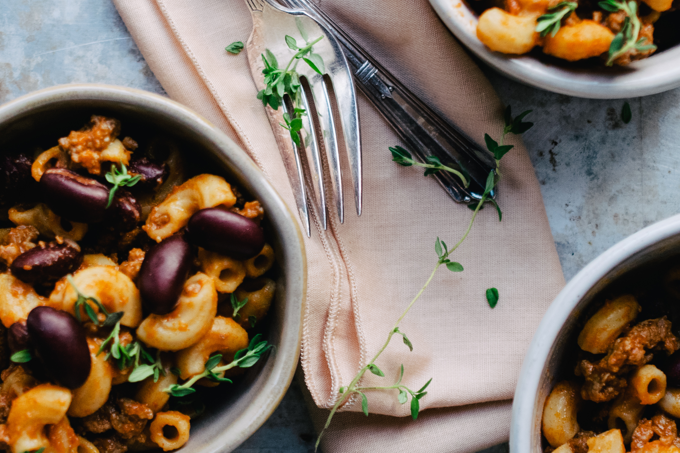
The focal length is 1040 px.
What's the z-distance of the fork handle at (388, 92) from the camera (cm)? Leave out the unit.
33.4
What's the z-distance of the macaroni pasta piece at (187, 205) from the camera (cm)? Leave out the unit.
29.0
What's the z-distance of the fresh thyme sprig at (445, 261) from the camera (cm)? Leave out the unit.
32.2
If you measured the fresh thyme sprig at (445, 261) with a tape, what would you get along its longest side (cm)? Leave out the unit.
12.3
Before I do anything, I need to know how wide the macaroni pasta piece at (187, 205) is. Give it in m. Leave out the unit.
0.009
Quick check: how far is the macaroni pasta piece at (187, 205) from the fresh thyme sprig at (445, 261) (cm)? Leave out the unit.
8.7
